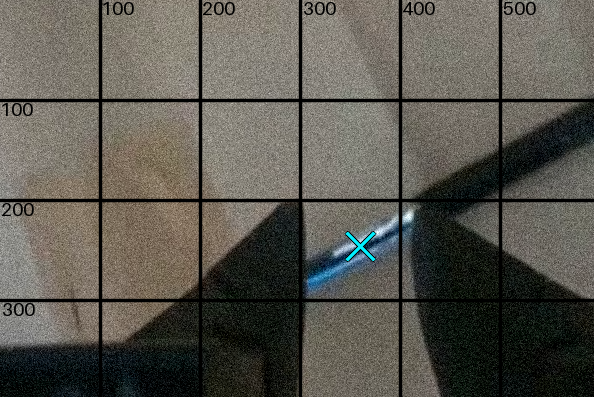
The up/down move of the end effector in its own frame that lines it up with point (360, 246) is 0.012 m down.
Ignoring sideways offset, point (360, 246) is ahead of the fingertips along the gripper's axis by 0.013 m.
